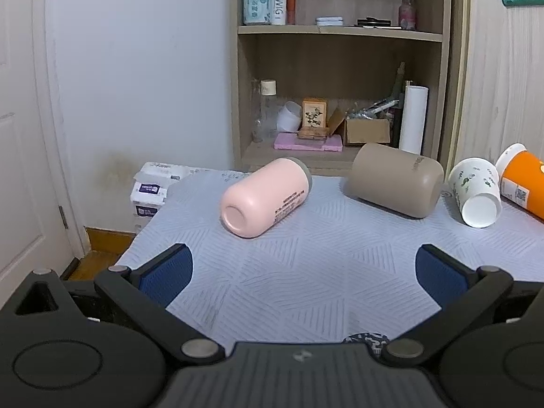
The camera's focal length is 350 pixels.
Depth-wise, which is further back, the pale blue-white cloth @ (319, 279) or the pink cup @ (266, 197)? the pink cup
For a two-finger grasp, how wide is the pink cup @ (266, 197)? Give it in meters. 0.060 m
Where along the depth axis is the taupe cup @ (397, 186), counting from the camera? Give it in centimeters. 39.9 cm
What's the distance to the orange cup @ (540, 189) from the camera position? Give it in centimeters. 39.0 cm
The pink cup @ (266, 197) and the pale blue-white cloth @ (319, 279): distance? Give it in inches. 4.0 in
